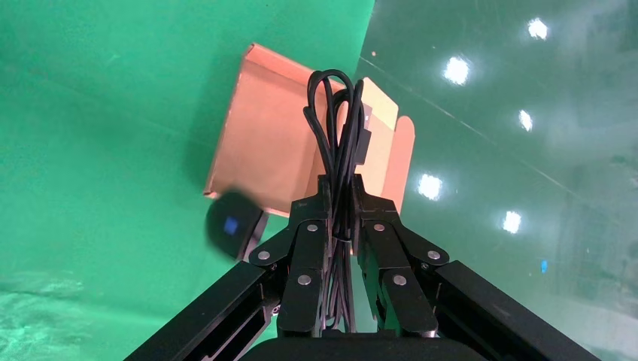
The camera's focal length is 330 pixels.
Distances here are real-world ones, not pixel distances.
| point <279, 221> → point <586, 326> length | 120.9 centimetres |
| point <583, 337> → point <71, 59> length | 155.5 centimetres |
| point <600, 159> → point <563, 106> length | 31.1 centimetres |
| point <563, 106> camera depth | 106.0 centimetres |
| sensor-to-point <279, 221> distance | 55.5 centimetres |
